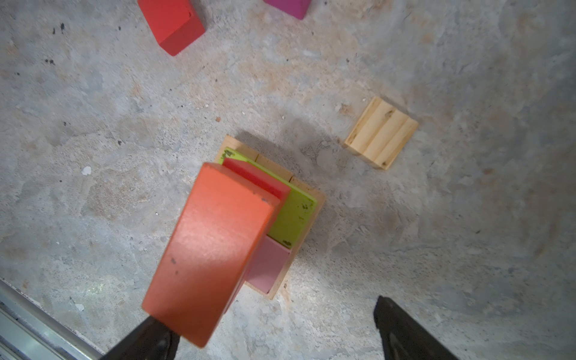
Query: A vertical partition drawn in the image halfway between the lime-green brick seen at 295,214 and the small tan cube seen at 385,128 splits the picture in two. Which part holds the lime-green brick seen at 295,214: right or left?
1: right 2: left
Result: 2
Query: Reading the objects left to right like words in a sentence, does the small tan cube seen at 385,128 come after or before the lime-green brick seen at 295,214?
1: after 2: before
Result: 1
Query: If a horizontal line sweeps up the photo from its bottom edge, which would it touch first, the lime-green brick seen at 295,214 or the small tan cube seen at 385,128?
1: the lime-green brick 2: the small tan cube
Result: 1
